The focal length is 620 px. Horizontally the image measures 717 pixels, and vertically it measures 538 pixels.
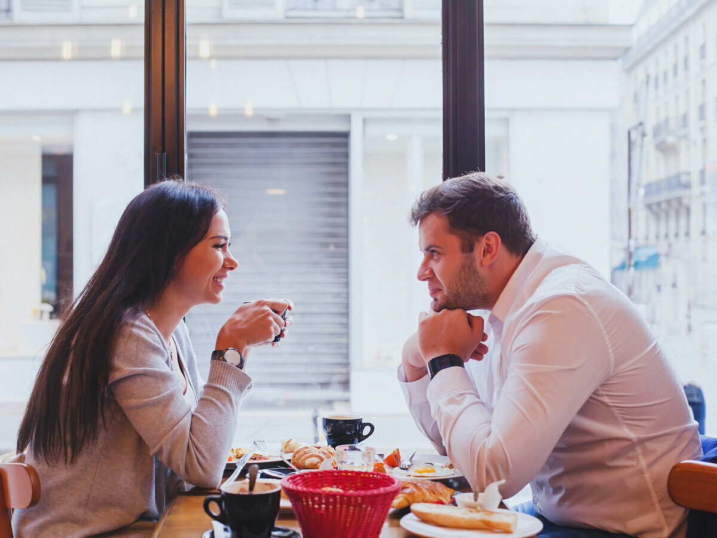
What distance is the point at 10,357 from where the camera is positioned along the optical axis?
9.14 feet

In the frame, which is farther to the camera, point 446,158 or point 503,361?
point 446,158

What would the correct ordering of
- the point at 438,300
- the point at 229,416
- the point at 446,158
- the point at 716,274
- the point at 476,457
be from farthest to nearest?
the point at 716,274 → the point at 446,158 → the point at 438,300 → the point at 229,416 → the point at 476,457

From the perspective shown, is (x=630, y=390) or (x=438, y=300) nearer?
(x=630, y=390)

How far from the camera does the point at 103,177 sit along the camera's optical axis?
2455 millimetres

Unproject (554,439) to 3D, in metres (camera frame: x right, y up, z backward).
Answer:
(0.38, -0.33, -1.19)

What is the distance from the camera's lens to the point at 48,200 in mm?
2779

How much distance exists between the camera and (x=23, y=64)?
2.71m

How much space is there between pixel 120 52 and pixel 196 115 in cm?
36

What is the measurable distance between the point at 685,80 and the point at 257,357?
2.16 metres

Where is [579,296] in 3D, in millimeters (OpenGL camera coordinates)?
(463, -57, -1295)

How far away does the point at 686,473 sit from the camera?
1160mm

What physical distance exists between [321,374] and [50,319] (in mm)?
1267

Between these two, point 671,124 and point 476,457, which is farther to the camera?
point 671,124

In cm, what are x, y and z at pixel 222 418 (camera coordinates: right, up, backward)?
(-30, -33, -137)

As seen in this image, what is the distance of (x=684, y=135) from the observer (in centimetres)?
261

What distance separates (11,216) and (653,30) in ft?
9.67

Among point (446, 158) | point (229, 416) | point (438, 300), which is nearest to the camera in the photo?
point (229, 416)

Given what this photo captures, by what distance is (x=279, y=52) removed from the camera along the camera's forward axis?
8.55 feet

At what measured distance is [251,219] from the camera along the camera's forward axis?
2734 mm

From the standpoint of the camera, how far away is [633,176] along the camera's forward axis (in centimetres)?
257

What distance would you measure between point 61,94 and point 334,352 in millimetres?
1634

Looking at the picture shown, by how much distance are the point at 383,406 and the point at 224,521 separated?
1.79m
